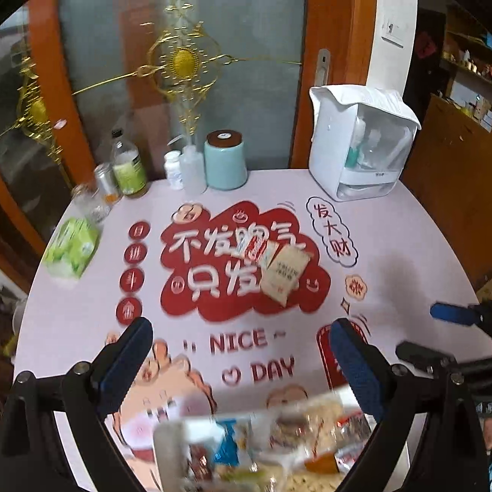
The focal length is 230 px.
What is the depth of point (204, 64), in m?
0.41
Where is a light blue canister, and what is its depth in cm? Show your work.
Position in the image: (225, 161)
Opposite edges: (204, 162), (245, 158)
Size in pixels = sqrt((245 - 204)^2 + (162 - 158)^2) = 41 px
Physical size: about 10.0 cm
Distance from the camera = focal length * physical size / size in pixels = 230 * 10.0 / 41 = 56.1 cm
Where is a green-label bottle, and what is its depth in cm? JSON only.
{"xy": [128, 169], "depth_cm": 50.4}
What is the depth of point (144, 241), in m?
0.49
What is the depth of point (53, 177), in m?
0.58
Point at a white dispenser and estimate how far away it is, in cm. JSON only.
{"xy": [361, 144], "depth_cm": 46.0}
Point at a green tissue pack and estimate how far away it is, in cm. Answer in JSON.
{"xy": [73, 246], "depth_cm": 43.5}
